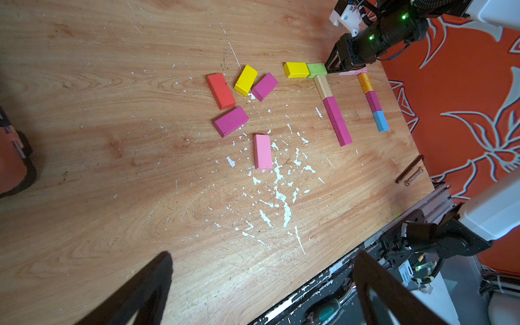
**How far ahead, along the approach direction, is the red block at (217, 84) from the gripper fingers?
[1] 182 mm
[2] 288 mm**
[2] 288 mm

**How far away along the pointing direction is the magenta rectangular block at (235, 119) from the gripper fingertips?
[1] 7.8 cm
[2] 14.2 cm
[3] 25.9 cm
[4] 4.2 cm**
[3] 25.9 cm

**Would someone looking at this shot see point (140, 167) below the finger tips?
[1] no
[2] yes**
[1] no

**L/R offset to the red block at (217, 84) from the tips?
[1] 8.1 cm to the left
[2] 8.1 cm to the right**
[1] 8.1 cm to the left

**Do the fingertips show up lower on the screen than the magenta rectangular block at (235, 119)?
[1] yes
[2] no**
[1] yes

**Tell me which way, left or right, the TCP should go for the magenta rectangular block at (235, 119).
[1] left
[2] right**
[1] left

